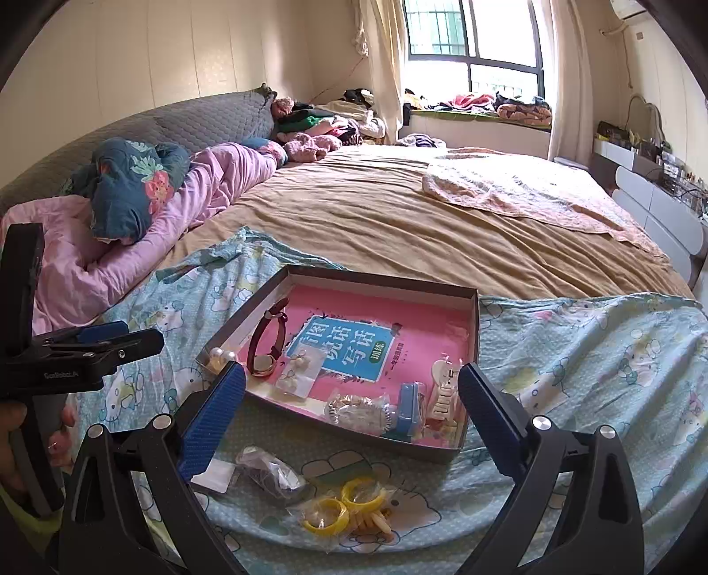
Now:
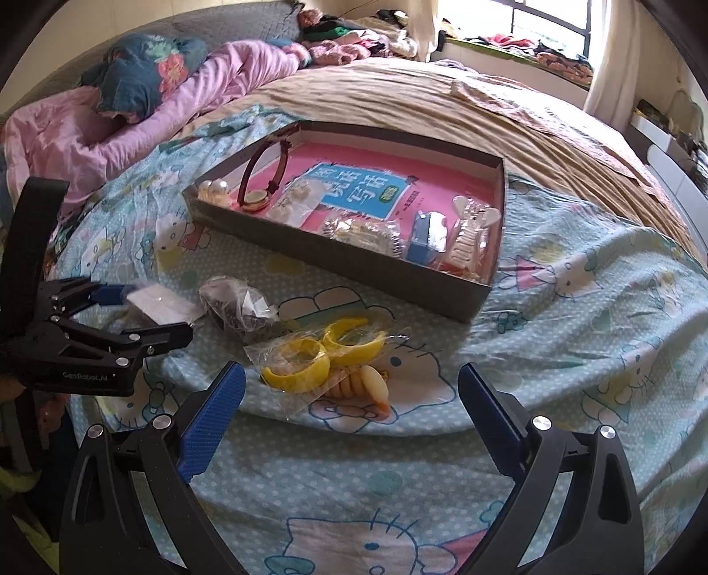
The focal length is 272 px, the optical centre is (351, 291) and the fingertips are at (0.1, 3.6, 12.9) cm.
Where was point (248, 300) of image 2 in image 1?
[282, 477]
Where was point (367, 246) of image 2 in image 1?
[365, 422]
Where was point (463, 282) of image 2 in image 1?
[440, 450]
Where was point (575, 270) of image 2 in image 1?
[542, 392]
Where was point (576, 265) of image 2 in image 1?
[543, 388]
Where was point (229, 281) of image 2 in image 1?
[261, 456]
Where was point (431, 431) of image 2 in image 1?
[424, 545]
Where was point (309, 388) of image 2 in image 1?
[337, 533]
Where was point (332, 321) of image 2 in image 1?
[345, 482]
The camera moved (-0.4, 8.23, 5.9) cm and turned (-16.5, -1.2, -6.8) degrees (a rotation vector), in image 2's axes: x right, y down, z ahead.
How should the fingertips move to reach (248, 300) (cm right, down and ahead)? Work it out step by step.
Match in image 1: (282, 477)
Lens distortion: too large to triangulate
Estimated depth ≈ 15.7 cm
Right of the camera ≈ -6.3 cm
Down from the camera ≈ 0.6 cm
Offset = (right, down, depth) - fingertips = (-6.3, 0.6, 15.7) - (0.1, 3.6, 12.9) = (-6.4, -3.0, 2.8) cm
Between the fingers? no
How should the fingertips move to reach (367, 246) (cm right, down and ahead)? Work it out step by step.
Match in image 1: (365, 422)
Lens distortion: too large to triangulate
Estimated depth ≈ 19.8 cm
Right of the camera = (x - centre x) × depth / focal length = (367 - 351) × 19.8 / 272 = 1.2 cm
Down from the camera = (y - centre y) × depth / focal length = (246 - 291) × 19.8 / 272 = -3.3 cm
Offset = (right, down, depth) - fingertips = (1.2, -3.3, 19.8) - (0.1, 3.6, 12.9) = (1.1, -6.9, 6.9) cm
Between the fingers? no
